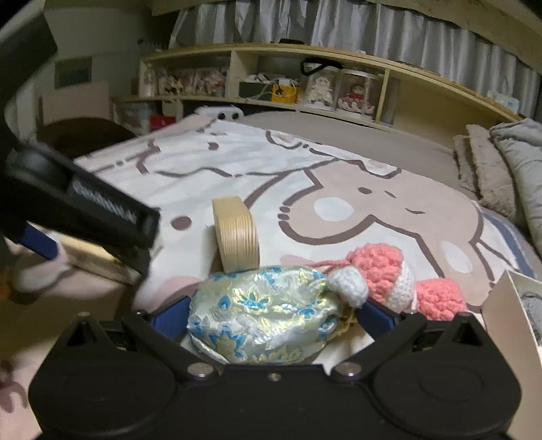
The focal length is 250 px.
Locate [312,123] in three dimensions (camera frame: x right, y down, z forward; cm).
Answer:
(11.8, -37.3, 78.4)

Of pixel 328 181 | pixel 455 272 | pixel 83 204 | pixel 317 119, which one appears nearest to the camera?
pixel 83 204

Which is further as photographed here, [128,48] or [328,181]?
[128,48]

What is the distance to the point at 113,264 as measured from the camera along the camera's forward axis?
0.489ft

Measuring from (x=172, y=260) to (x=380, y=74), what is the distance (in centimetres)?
105.3

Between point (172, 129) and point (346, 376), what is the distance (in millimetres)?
588

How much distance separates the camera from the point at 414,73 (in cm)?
72.5

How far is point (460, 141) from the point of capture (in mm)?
760

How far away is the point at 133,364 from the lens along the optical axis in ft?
0.167

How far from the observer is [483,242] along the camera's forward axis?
27.9cm

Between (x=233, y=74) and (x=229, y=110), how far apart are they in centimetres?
22.7

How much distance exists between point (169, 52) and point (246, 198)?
53.82 inches

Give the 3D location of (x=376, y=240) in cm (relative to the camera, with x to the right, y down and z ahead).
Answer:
(10.8, 0.6, 26.0)

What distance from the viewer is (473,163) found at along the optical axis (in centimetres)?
62.7

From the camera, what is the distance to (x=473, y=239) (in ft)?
0.937

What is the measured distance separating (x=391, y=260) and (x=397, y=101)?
121.9 cm

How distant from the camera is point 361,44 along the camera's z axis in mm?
976

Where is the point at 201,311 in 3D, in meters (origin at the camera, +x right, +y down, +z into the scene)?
(-0.038, 0.039, 0.119)

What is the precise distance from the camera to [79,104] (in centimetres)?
107.0

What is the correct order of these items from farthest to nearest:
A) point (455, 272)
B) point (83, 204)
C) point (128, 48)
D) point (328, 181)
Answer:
point (128, 48) → point (328, 181) → point (455, 272) → point (83, 204)

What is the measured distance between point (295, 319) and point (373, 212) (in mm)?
241

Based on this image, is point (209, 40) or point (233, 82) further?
point (209, 40)

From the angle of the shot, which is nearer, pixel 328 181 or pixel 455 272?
pixel 455 272
